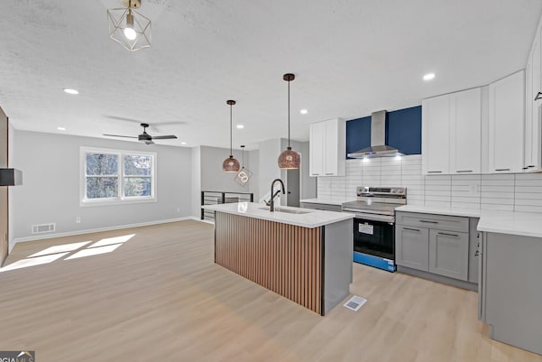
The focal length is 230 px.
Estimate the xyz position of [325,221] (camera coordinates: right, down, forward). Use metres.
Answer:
(0.53, 0.39, 2.28)

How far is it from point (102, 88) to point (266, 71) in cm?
209

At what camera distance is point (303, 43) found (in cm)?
196

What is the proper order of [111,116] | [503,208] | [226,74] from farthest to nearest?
[111,116]
[503,208]
[226,74]

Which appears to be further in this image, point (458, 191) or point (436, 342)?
point (458, 191)

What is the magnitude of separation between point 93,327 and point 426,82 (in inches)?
172

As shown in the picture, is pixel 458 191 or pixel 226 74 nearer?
pixel 226 74

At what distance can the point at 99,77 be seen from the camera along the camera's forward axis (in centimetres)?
252

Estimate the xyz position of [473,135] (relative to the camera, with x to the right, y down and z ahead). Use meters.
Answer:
(2.61, -0.59, 3.04)

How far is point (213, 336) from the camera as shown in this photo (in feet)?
6.65

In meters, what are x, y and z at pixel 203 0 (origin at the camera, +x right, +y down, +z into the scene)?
(-0.44, -1.16, 1.46)

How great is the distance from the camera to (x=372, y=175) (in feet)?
13.8

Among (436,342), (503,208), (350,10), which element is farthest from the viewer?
(503,208)

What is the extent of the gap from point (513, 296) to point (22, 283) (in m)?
5.38

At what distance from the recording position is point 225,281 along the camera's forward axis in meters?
3.13

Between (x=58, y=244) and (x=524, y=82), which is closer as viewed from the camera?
(x=524, y=82)

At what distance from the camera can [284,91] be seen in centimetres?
303

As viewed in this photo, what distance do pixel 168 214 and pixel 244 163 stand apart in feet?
11.1

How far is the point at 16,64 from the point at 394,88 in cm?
416

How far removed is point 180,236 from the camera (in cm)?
551

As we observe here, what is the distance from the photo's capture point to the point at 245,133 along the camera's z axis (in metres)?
5.68

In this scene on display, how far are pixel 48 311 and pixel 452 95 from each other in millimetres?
5432

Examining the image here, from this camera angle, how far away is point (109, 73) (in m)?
2.45
